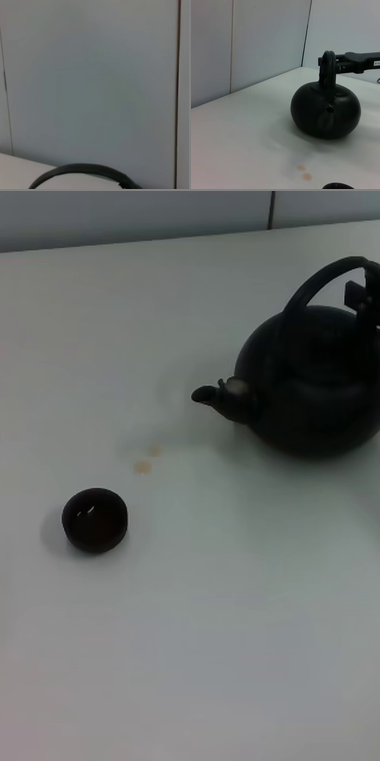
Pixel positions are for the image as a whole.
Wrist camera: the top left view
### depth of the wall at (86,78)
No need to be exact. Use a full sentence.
The wall at (86,78) has a depth from the camera of 459 millimetres.

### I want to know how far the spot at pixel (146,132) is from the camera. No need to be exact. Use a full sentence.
The distance between the lens and the spot at pixel (146,132) is 420 millimetres.

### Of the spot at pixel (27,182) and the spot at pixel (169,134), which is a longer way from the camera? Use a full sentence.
For the spot at pixel (27,182) versus the spot at pixel (169,134), the deeper object is the spot at pixel (27,182).

